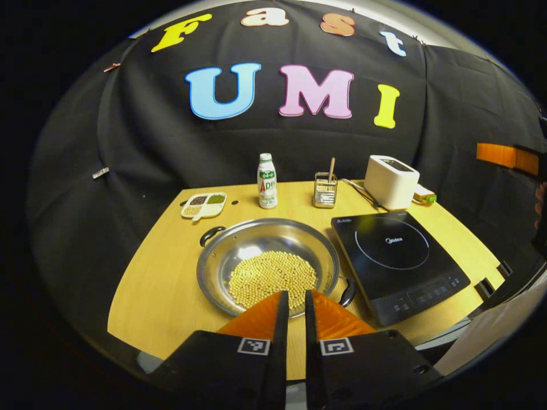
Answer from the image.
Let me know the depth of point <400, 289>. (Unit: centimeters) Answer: I'd say 24.9 cm.
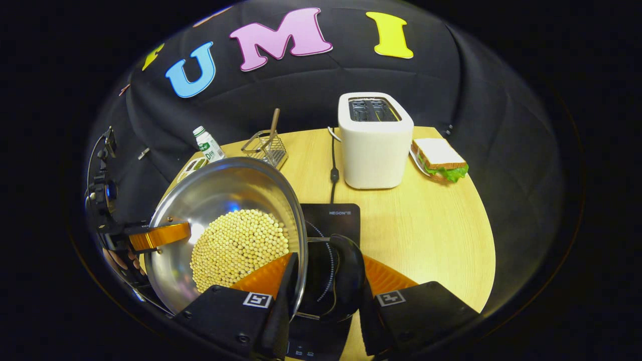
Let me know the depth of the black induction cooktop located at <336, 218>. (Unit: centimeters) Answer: I'd say 25.2 cm.
